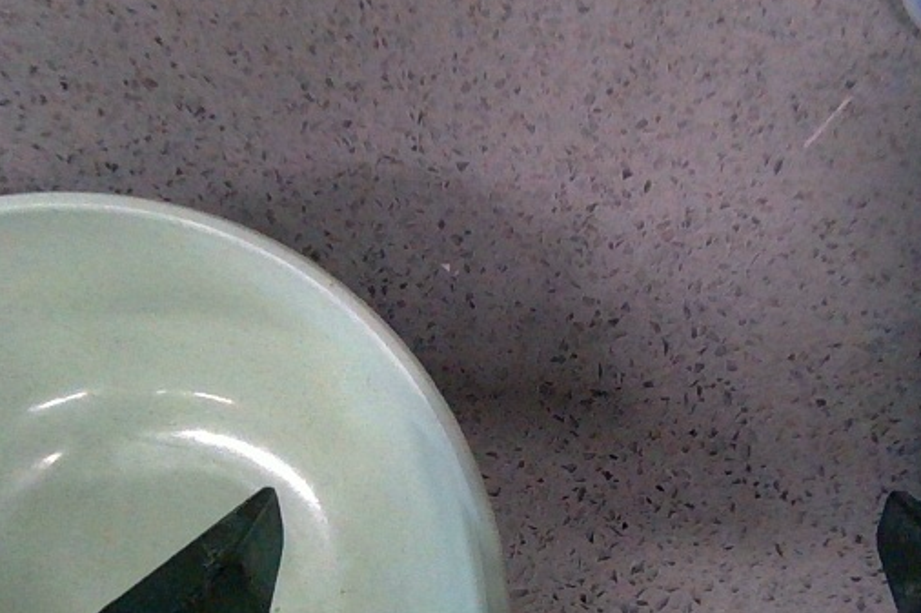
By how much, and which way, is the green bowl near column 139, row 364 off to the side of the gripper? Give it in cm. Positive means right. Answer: -7.6
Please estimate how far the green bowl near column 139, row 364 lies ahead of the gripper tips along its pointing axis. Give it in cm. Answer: 3.8
